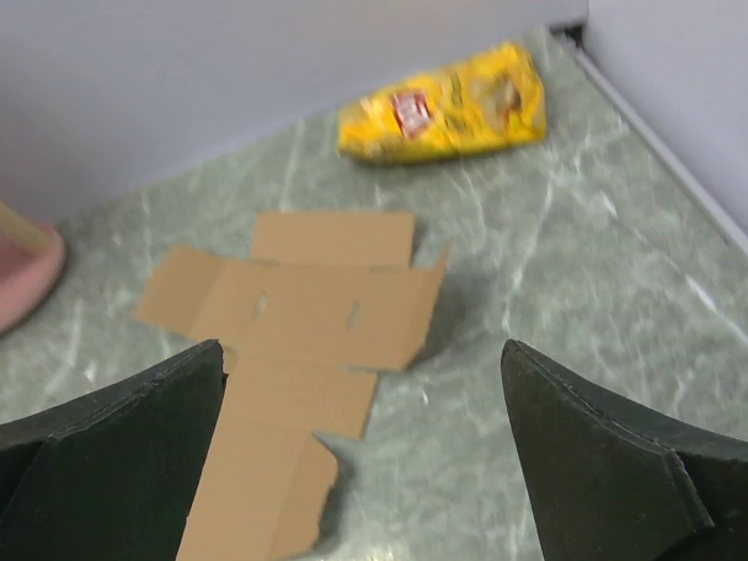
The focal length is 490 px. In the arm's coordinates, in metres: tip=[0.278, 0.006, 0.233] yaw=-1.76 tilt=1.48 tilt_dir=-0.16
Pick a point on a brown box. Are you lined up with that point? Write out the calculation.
Brown box: pixel (326, 306)
Spot straight below the gripper: (480, 499)
Gap right in the picture ≈ -0.125 m
Gap up in the picture ≈ 0.178 m
Picture right, in the arm's axes = (cos(yaw), sin(yaw)) = (cos(-1.76), sin(-1.76)) = (-0.188, -0.982)
Picture up, in the arm's axes = (-sin(yaw), cos(yaw)) = (0.982, -0.188)
Move = gap right × picture right + gap up × picture up = -0.125 × (-0.188, -0.982) + 0.178 × (0.982, -0.188) = (0.198, 0.089) m
Target = tip + move = (0.278, 0.006) + (0.198, 0.089) = (0.476, 0.095) m
Length of the move = √(0.198² + 0.089²) = 0.217 m
Lined up (within 0.02 m)? 0.217 ≥ 0.02, so no
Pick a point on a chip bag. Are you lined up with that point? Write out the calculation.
Chip bag: pixel (476, 105)
Spot straight below the gripper: (480, 499)
Gap right in the picture ≈ 0.044 m
Gap up in the picture ≈ 0.376 m
Picture right, in the arm's axes = (cos(yaw), sin(yaw)) = (cos(-1.76), sin(-1.76)) = (-0.188, -0.982)
Picture up, in the arm's axes = (-sin(yaw), cos(yaw)) = (0.982, -0.188)
Move = gap right × picture right + gap up × picture up = 0.044 × (-0.188, -0.982) + 0.376 × (0.982, -0.188) = (0.361, -0.114) m
Target = tip + move = (0.278, 0.006) + (0.361, -0.114) = (0.639, -0.108) m
Length of the move = √(0.361² + (-0.114)²) = 0.379 m
Lined up (within 0.02 m)? 0.379 ≥ 0.02, so no
